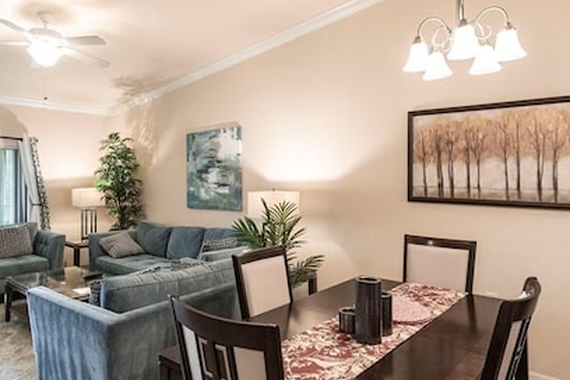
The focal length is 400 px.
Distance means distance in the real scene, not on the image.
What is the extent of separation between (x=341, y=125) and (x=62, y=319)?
2876mm

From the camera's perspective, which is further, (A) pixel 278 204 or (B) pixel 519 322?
(A) pixel 278 204

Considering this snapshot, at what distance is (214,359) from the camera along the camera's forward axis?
3.93 feet

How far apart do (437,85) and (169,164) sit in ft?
12.2

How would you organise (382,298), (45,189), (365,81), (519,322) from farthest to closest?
(45,189)
(365,81)
(382,298)
(519,322)

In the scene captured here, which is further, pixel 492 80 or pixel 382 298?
pixel 492 80

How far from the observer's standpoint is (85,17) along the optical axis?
3.36 metres

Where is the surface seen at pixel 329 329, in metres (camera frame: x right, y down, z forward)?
(0.19, 0.62, 1.86)

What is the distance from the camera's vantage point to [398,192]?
364cm

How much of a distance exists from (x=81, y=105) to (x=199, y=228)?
3.13m

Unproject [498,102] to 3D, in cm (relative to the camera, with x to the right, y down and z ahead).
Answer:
(159, -67, 318)

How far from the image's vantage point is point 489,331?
1.91 m

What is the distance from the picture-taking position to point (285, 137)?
4.36 meters

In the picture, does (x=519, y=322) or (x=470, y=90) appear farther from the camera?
(x=470, y=90)

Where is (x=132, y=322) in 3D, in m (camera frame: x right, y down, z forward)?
(-0.81, 0.69, 2.03)

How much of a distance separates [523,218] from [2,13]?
14.8 ft

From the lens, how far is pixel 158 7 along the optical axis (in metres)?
3.34

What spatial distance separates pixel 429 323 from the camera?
198cm

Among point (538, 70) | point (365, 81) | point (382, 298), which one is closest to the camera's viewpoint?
point (382, 298)

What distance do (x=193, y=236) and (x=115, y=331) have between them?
2.89 meters

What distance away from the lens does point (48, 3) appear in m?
3.02

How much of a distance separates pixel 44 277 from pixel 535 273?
4.41 metres

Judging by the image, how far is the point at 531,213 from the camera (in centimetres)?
312
